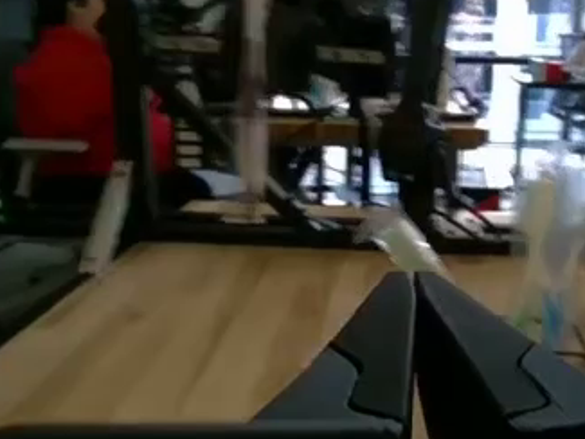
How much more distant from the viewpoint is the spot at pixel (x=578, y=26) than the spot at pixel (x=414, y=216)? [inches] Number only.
125.4
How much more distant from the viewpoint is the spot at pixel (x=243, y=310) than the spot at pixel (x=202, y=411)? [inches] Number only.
6.0
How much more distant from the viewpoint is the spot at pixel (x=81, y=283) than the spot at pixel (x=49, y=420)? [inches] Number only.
8.9
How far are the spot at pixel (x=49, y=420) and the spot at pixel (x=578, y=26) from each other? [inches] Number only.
172.9
